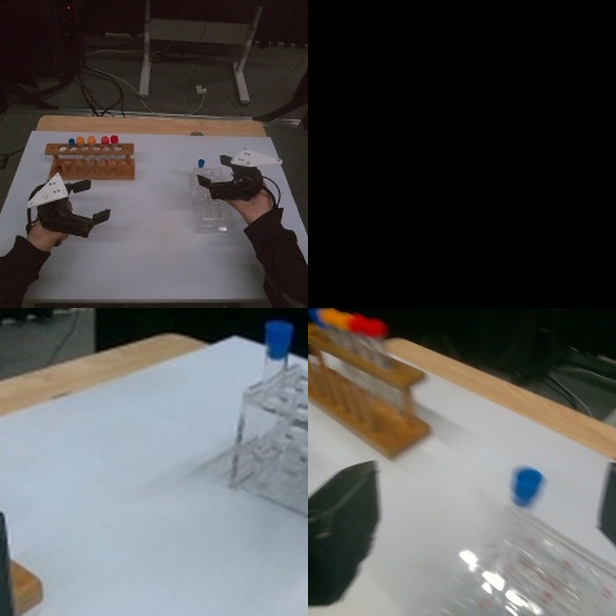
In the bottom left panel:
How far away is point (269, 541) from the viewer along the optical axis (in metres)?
0.339

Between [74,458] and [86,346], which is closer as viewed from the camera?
[74,458]

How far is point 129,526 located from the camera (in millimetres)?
344

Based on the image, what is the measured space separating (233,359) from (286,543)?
0.333 metres

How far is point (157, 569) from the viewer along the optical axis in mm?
310

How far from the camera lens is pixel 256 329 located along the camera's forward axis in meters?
1.296

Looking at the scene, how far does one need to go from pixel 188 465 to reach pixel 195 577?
125 mm

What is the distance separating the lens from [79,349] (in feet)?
7.603

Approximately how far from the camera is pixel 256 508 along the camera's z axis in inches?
14.56

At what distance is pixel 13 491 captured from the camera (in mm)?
371

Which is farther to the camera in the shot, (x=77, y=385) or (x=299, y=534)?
(x=77, y=385)

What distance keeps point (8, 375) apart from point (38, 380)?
60.59 inches

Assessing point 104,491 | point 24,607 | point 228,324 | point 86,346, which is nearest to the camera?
point 24,607

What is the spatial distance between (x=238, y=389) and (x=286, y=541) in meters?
0.242

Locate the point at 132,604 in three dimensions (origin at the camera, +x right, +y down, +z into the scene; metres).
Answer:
(-0.011, 0.075, 0.285)

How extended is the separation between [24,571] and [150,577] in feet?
0.221

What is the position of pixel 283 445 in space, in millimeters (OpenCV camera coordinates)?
(87, -11, 359)

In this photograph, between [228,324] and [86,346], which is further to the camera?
[86,346]

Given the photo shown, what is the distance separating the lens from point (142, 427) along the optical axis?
0.461m

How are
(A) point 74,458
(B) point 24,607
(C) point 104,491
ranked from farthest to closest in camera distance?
(A) point 74,458, (C) point 104,491, (B) point 24,607

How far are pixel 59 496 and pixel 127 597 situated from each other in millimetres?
104

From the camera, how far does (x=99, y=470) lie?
1.309 feet

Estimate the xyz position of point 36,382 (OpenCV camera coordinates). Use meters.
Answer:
(-0.114, -0.077, 0.572)
